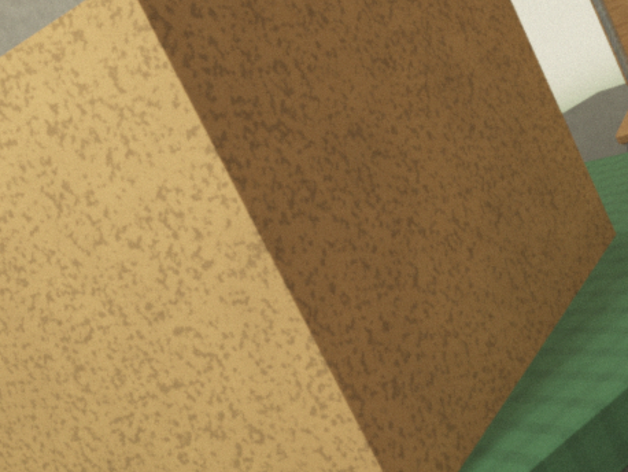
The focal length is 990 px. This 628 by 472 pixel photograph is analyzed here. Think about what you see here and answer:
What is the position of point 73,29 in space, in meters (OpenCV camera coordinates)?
(-0.082, -0.071, 0.349)

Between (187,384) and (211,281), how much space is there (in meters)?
0.051

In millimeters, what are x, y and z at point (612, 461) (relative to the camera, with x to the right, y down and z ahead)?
(118, 90, 383)

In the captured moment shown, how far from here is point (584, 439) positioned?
1.240 ft

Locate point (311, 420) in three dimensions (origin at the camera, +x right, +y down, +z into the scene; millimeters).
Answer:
(-1, 67, 362)

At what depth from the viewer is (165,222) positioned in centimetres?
36.2

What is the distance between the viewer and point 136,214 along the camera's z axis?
1.205 ft

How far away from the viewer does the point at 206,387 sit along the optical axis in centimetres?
38.3

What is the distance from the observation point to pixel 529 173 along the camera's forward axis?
20.62 inches

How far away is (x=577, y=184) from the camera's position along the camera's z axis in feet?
1.871

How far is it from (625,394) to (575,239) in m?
0.168

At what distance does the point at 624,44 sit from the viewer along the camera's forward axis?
259.6cm

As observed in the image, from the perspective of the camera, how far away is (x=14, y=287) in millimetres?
417

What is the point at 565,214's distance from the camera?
21.42 inches
